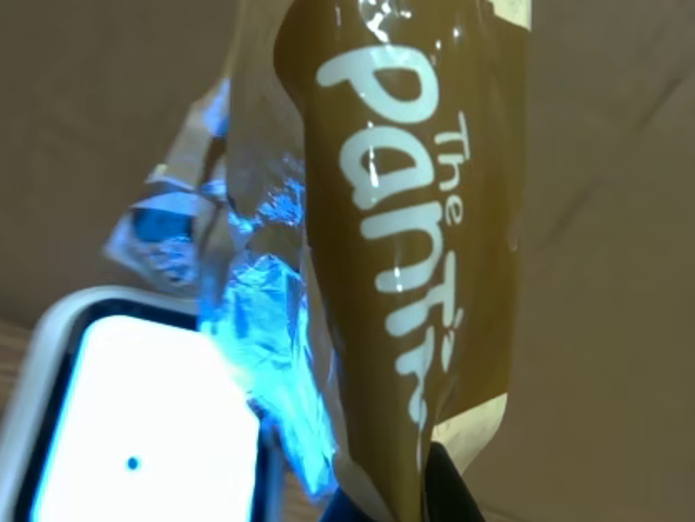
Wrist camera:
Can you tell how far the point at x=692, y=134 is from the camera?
20.8 cm.
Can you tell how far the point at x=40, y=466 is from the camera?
16.3 cm.
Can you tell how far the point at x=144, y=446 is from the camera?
17.8 cm.
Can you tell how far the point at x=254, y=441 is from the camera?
19.4 cm.
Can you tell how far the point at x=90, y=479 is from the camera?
16.7 cm.
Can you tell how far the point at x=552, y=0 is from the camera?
19.2 cm.
